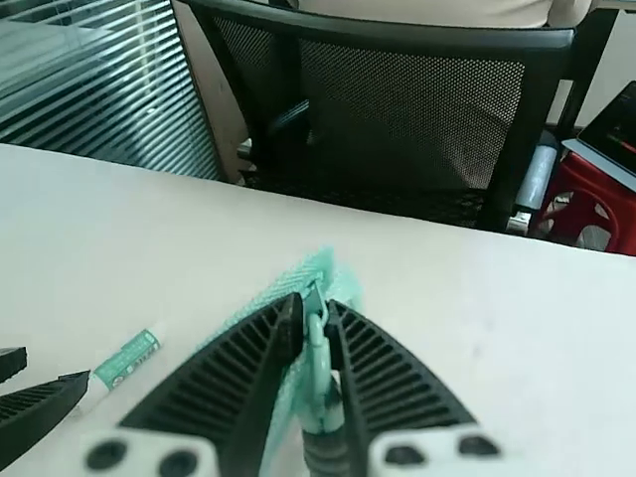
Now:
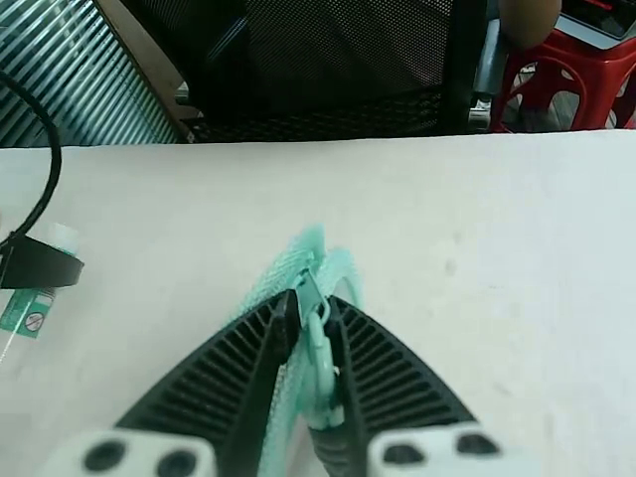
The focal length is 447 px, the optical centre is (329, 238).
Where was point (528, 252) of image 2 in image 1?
[551, 353]
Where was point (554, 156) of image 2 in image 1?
[587, 271]
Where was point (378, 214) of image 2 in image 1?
[414, 284]
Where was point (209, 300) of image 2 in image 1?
hidden
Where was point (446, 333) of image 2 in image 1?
hidden
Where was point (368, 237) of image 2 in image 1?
[401, 302]
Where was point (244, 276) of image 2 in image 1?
hidden
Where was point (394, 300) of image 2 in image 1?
hidden
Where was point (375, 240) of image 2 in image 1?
[407, 307]
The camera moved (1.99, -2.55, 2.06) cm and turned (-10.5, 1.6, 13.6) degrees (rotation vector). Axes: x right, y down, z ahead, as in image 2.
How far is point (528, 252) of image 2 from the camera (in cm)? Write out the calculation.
In image 1: (551, 353)
Lens distortion: small
Without the rotation = (551, 353) rotated by (10.5, -1.6, -13.6) degrees = (542, 217)
Shift in y = 217 - 252 = -35 px
Pixels from centre = 217 - 238 = -21 px
Depth = (focal length * move down - pixels from centre * move ahead) / shift = (447 * (-2.55) - (-21) * 2.06) / (-35) = (-1139.85 - (-43.26)) / (-35) = -1096.59 / (-35) = 31.3 cm
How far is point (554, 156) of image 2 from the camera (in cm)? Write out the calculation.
In image 1: (587, 271)
Lens distortion: small
Without the rotation = (587, 271) rotated by (10.5, -1.6, -13.6) degrees = (565, 129)
Shift in y = 129 - 156 = -27 px
Pixels from centre = 129 - 238 = -109 px
Depth = (focal length * move down - pixels from centre * move ahead) / shift = (447 * (-2.55) - (-109) * 2.06) / (-27) = (-1139.85 - (-224.54)) / (-27) = -915.31 / (-27) = 33.9 cm
